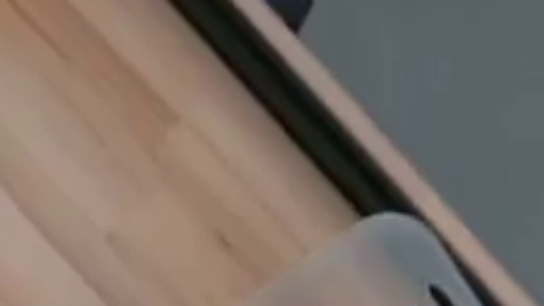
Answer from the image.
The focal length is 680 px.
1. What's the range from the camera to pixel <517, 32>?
Around 141.3 cm.
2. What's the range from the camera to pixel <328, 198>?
Around 37.0 cm.
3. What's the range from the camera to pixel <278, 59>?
Around 36.0 cm.
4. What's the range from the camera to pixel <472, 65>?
Around 136.7 cm.
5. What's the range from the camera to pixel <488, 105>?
Around 135.4 cm.
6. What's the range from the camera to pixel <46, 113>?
Around 34.3 cm.
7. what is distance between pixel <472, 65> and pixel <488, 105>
Roughly 8.3 cm in a straight line.
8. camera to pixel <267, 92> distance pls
I'd estimate 36.4 cm.
